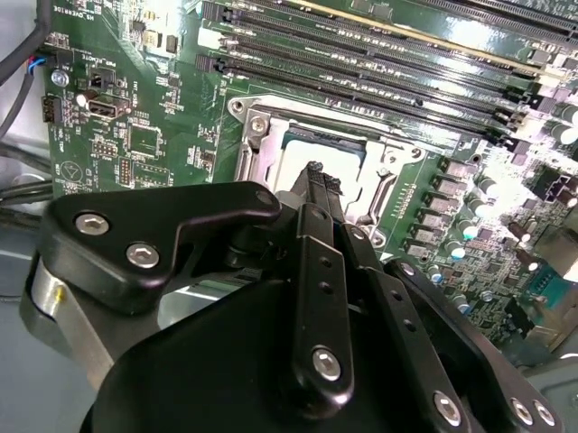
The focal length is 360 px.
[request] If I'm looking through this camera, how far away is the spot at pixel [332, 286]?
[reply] 3.3 in
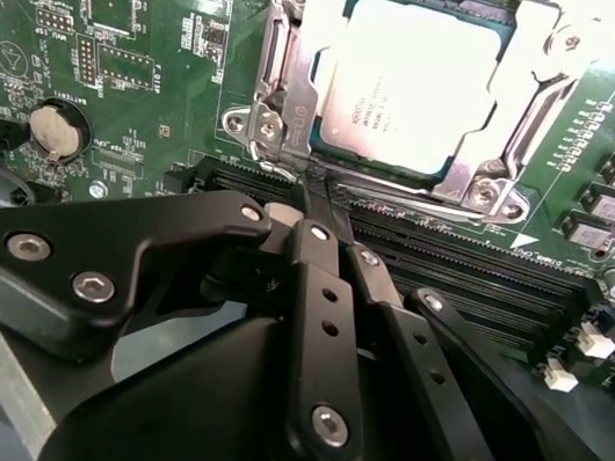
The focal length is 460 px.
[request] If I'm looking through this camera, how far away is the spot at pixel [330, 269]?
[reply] 4.1 in
